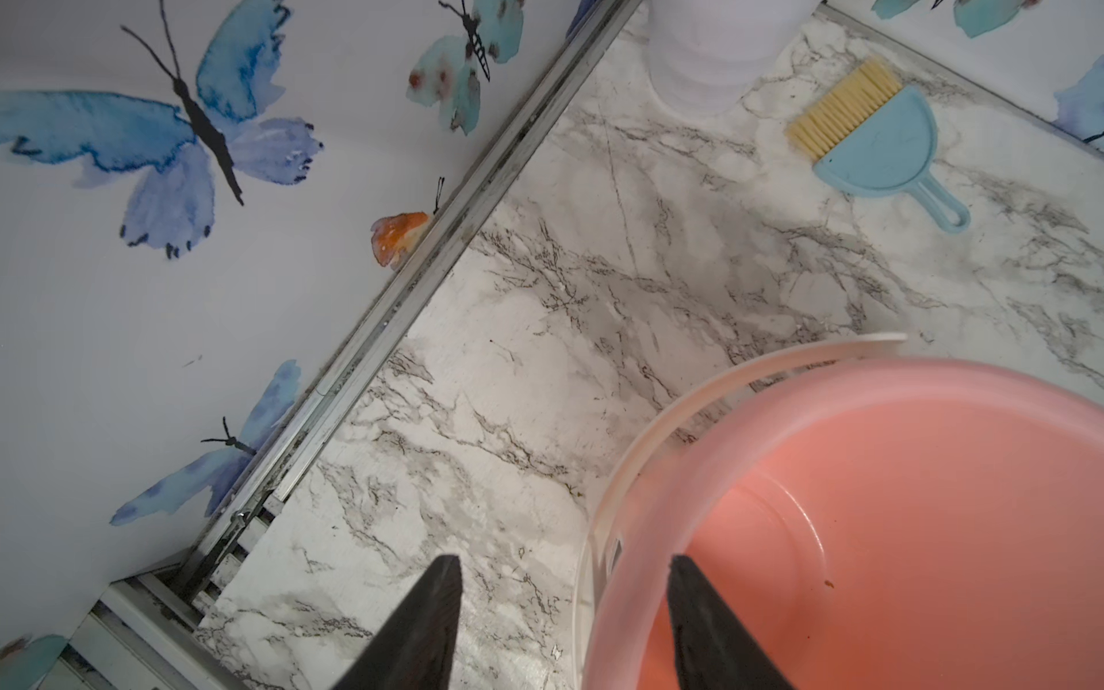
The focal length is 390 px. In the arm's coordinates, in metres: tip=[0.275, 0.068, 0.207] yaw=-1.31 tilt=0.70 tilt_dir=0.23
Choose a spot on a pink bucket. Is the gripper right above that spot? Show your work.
Pink bucket: pixel (894, 393)
Going straight down, the gripper lands at: (551, 491)
Offset right in the picture ≈ 0.108 m
Offset up in the picture ≈ 0.044 m
Picture right, in the arm's axes = (cos(yaw), sin(yaw)) = (cos(-1.31), sin(-1.31)) = (0.258, -0.966)
Picture up, in the arm's axes = (-sin(yaw), cos(yaw)) = (0.966, 0.258)
Move = offset right × picture right + offset up × picture up = 0.108 × (0.258, -0.966) + 0.044 × (0.966, 0.258) = (0.070, -0.093) m
New position = tip + move = (0.275, 0.068) + (0.070, -0.093) = (0.345, -0.025) m
Length of the move = √(0.070² + (-0.093)²) = 0.116 m
Lined up (within 0.02 m)? 0.116 ≥ 0.02, so no
